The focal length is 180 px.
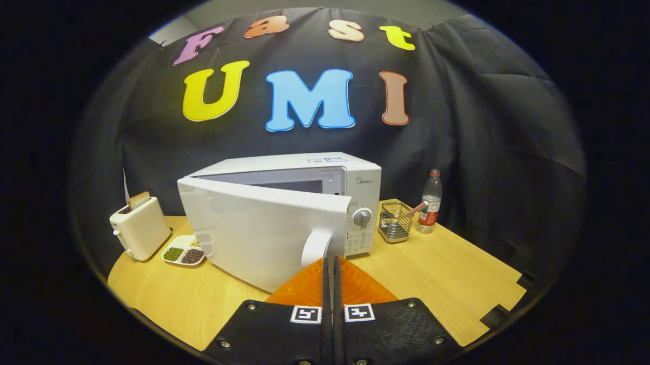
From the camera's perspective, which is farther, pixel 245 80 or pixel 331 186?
pixel 245 80

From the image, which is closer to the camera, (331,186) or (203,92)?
(331,186)

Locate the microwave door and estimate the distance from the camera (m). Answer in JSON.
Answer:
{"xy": [259, 231], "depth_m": 0.182}

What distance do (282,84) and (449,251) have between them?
0.858 m

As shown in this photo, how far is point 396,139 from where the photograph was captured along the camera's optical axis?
69.2 centimetres

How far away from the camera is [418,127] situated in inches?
26.99

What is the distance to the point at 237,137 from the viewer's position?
0.605m

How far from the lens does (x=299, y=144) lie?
0.652 meters

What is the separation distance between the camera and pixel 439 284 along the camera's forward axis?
0.254 meters

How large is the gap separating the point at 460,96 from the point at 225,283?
1.180 metres

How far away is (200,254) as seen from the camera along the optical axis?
0.349 meters

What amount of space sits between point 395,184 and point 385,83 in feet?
1.723

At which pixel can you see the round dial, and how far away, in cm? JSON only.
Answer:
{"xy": [362, 217], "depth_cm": 34.5}

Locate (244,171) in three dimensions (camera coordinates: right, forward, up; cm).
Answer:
(-14.2, 28.9, 2.2)

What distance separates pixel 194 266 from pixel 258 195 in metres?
0.376

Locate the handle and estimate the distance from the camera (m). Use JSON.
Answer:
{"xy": [316, 248], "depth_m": 0.141}

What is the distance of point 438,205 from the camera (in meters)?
0.441

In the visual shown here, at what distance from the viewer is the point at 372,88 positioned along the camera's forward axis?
2.052ft

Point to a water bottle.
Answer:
(430,201)

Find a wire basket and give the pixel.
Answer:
[395,221]

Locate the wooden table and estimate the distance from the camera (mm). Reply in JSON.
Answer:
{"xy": [455, 279], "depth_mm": 251}

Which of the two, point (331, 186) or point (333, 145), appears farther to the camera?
point (333, 145)

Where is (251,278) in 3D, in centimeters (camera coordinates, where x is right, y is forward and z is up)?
(-12.8, 24.2, -18.7)
